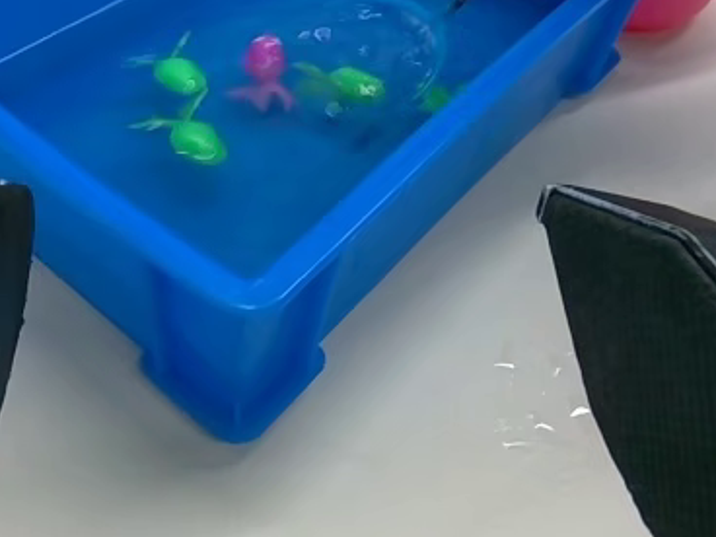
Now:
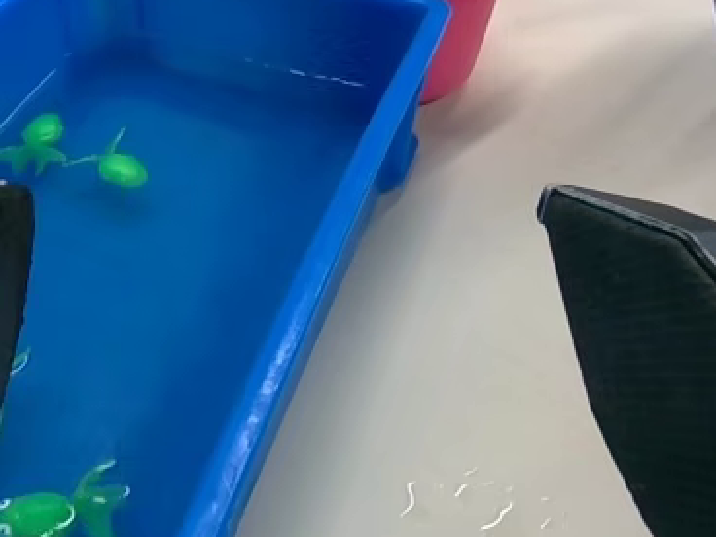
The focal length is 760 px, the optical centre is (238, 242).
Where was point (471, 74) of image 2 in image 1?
[707, 7]
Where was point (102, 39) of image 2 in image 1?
out of view
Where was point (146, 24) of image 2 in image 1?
out of view
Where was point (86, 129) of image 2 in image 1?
out of view
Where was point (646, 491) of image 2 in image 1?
on the gripper
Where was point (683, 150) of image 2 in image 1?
out of view
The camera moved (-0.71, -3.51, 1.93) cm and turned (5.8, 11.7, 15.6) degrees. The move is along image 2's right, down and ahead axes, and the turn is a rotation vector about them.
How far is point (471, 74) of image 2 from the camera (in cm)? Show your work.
Same point in image 1: (707, 7)
Lens distortion: too large to triangulate
Estimated depth ≈ 41.3 cm
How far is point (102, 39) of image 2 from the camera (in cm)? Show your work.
Same point in image 1: out of view, so can't triangulate
Estimated depth ≈ 39.8 cm
